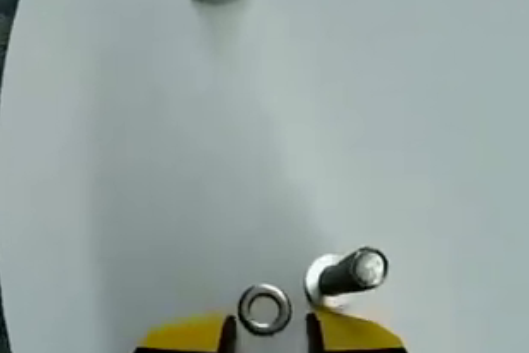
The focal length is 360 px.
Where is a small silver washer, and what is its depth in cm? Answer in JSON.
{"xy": [261, 292], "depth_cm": 13.3}
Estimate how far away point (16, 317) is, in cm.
13.1
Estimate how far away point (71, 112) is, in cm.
17.3
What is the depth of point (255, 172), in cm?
15.3
